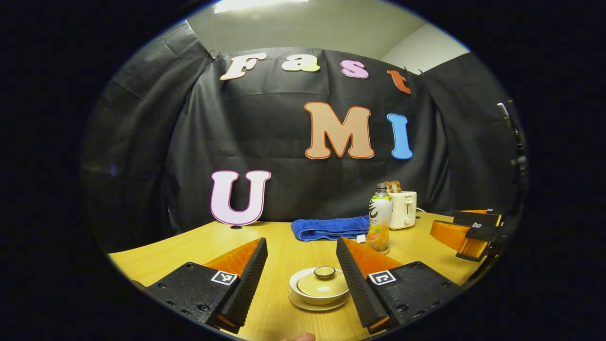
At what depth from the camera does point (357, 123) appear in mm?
702

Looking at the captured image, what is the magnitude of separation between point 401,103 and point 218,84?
114.3cm

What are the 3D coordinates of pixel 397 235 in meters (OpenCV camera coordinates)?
(0.324, 0.230, 0.394)

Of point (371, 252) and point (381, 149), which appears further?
point (381, 149)

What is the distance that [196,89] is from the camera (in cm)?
60.1

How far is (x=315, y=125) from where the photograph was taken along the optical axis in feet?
2.257

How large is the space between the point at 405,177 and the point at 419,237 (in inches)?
17.28

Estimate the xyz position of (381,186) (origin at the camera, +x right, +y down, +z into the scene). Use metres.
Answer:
(0.192, 0.032, 0.323)

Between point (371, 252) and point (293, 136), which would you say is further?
point (293, 136)

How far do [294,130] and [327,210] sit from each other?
1.509 ft

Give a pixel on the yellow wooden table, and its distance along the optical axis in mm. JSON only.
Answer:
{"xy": [189, 244], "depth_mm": 312}

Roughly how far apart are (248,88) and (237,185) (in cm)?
59.4

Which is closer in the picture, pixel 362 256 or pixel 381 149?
pixel 362 256

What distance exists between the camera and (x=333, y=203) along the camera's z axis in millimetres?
688

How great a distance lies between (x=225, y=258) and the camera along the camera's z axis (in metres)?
0.090

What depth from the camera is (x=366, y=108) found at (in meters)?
0.709

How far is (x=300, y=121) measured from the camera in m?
0.691

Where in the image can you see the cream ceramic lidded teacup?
[320,290]

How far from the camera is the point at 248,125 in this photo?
2.200 feet
